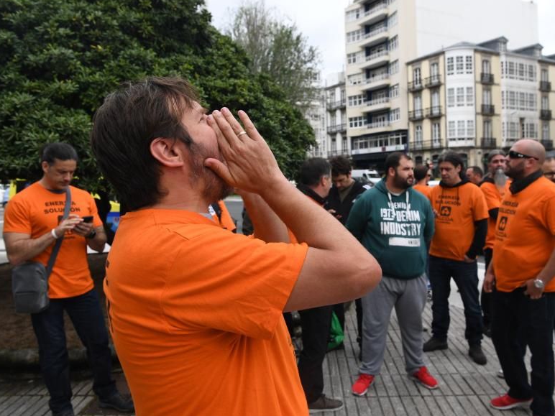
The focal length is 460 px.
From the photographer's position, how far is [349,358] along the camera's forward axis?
16.7 ft

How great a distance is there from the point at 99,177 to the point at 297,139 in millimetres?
3000

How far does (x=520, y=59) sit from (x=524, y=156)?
54727mm

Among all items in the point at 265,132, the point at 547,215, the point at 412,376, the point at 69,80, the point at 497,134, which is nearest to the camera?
the point at 547,215

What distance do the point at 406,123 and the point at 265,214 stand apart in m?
53.6

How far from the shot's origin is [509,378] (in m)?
3.76

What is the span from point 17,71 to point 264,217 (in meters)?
5.01

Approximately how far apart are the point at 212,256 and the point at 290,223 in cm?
23

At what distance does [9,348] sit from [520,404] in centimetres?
484

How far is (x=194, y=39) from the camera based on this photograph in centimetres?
682

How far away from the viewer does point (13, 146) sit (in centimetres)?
506

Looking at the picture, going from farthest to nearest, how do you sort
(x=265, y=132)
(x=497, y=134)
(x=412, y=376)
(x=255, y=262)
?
(x=497, y=134) → (x=265, y=132) → (x=412, y=376) → (x=255, y=262)

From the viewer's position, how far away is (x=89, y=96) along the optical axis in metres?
5.38

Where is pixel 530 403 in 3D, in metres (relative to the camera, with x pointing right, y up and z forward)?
(2.07, -1.60, 3.69)

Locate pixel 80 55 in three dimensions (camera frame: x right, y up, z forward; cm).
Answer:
(-232, 180, 558)

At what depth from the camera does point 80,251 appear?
3972mm

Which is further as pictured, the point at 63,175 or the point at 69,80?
the point at 69,80

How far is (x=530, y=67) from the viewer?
50.7 metres

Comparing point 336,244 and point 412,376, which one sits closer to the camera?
point 336,244

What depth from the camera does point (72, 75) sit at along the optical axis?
5472mm

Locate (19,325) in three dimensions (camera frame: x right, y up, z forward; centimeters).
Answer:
(-302, -138, 566)

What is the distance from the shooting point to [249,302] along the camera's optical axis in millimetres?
1166

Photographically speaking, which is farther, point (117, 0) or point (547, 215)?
point (117, 0)
